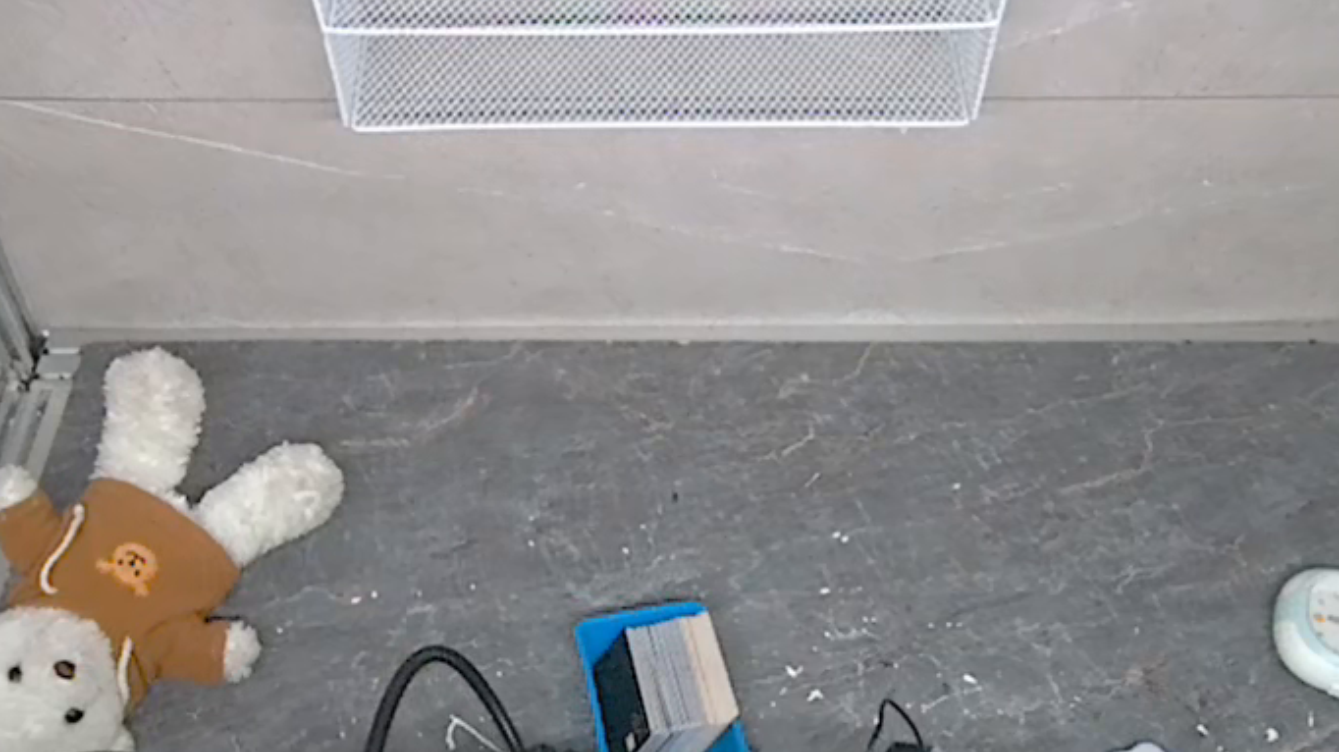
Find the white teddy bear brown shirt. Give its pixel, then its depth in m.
(118, 580), 0.974 m
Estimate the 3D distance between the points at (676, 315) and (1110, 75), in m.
0.402
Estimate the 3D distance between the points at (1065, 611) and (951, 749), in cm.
15.3
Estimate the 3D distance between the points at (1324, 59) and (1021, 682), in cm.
51.5
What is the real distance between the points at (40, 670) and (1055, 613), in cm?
70.8
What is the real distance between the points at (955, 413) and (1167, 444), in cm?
17.3
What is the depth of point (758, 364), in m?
1.223
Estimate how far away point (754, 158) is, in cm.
112.8
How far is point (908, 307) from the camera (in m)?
1.254
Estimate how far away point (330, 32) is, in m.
0.898
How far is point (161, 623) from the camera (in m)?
0.980
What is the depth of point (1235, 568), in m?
1.082
